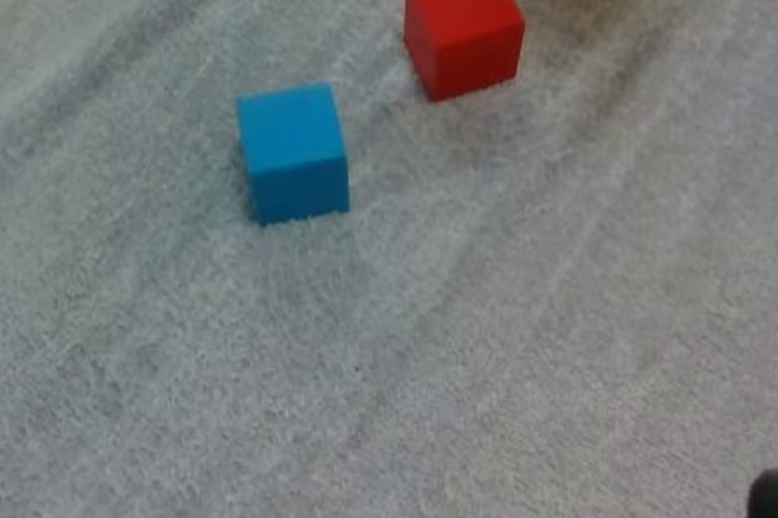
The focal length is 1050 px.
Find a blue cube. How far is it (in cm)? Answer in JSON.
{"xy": [295, 153], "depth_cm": 38.9}
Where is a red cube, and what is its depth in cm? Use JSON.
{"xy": [465, 25], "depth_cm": 40.6}
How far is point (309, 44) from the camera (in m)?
0.448
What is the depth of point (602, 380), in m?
0.367
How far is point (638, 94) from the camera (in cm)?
41.5
